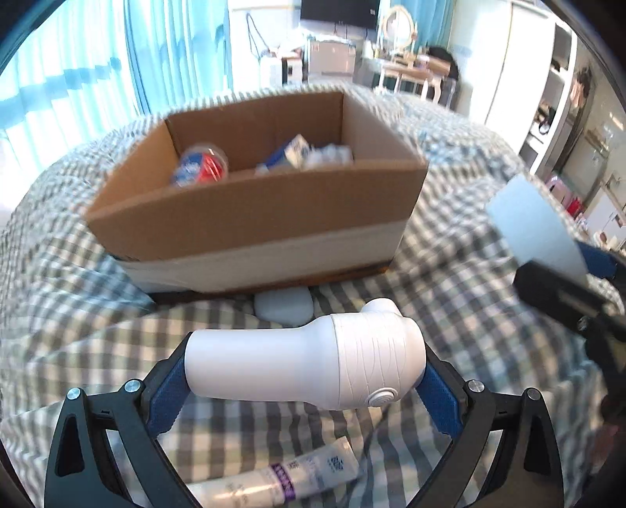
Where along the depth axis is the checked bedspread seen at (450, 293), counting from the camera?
16.2 centimeters
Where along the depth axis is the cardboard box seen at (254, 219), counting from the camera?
12.7 centimeters
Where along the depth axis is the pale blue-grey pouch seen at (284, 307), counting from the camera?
19.2 centimeters
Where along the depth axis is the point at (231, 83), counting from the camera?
160.9 centimeters
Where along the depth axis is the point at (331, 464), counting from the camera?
11.5 centimeters
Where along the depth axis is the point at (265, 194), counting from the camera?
11.6 centimeters
